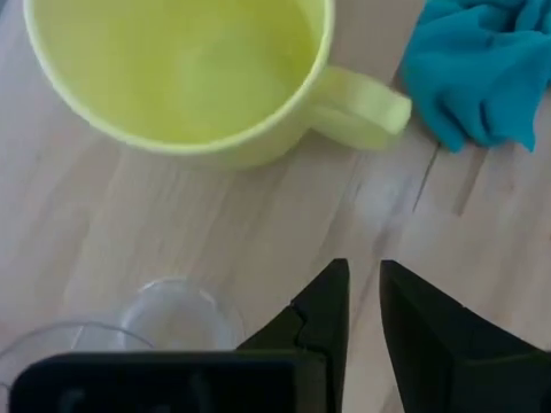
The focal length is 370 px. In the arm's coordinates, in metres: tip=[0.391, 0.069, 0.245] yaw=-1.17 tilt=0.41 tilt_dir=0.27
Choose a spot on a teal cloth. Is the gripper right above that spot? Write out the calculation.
Teal cloth: at (482, 62)
Going straight down, the gripper lands at: (329, 246)
Error right in the picture: about 0.118 m
Error up in the picture: about 0.145 m
Picture right, in the arm's axes = (cos(yaw), sin(yaw)) = (cos(-1.17), sin(-1.17)) = (0.390, -0.921)
Picture up, in the arm's axes = (-sin(yaw), cos(yaw)) = (0.921, 0.390)
Move = error right * picture right + error up * picture up = 0.118 * (0.390, -0.921) + 0.145 * (0.921, 0.390) = (0.180, -0.052) m
New position = tip + move = (0.391, 0.069) + (0.180, -0.052) = (0.571, 0.017) m
Distance to move = sqrt(0.180^2 + (-0.052)^2) = 0.187 m
Lined up (within 0.02 m)? 0.187 >= 0.02, so no
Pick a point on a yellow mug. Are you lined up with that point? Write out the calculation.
Yellow mug: at (199, 78)
Going straight down, the gripper lands at: (329, 246)
Error right in the picture: about -0.074 m
Error up in the picture: about 0.093 m
Picture right, in the arm's axes = (cos(yaw), sin(yaw)) = (cos(-1.17), sin(-1.17)) = (0.390, -0.921)
Picture up, in the arm's axes = (-sin(yaw), cos(yaw)) = (0.921, 0.390)
Move = error right * picture right + error up * picture up = -0.074 * (0.390, -0.921) + 0.093 * (0.921, 0.390) = (0.057, 0.104) m
New position = tip + move = (0.391, 0.069) + (0.057, 0.104) = (0.448, 0.173) m
Distance to move = sqrt(0.057^2 + 0.104^2) = 0.119 m
Lined up (within 0.02 m)? 0.119 >= 0.02, so no
